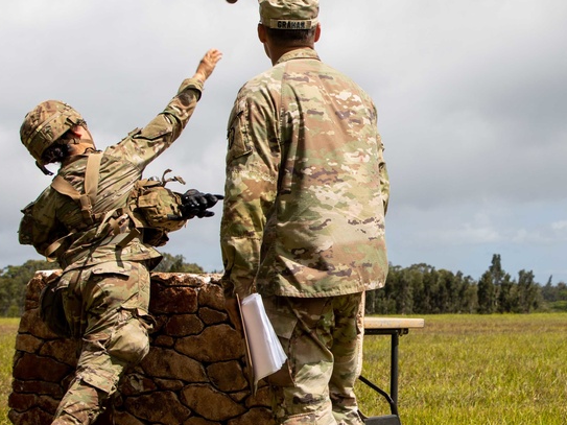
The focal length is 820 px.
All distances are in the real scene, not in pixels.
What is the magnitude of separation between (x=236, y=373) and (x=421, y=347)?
30.2 feet

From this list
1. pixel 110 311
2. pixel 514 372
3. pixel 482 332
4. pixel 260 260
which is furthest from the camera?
pixel 482 332

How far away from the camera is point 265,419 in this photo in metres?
4.41

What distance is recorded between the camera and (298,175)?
3.36 meters

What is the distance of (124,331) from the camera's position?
14.1 ft

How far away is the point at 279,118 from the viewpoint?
3.37 m

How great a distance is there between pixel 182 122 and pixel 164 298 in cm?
100

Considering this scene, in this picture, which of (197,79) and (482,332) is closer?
(197,79)

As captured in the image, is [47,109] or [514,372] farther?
[514,372]

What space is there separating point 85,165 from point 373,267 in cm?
185

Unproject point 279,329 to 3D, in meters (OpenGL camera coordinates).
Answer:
(-0.02, -0.47, -3.32)

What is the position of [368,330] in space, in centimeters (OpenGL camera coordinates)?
(47, -66, -456)

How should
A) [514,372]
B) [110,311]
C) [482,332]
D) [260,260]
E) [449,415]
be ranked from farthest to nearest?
[482,332]
[514,372]
[449,415]
[110,311]
[260,260]

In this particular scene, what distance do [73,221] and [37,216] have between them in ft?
0.76

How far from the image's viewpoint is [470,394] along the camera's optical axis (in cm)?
764

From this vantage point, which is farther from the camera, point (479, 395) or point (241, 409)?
point (479, 395)

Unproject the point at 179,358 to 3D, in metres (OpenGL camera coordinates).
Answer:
(-0.59, -0.83, -4.71)

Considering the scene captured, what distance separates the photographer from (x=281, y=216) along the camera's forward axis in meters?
3.37

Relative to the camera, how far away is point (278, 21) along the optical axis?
3.61m

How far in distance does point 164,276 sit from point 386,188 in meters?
1.65

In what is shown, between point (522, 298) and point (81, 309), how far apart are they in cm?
5006

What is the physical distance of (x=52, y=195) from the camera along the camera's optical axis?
4.47 meters

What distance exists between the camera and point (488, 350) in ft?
40.3
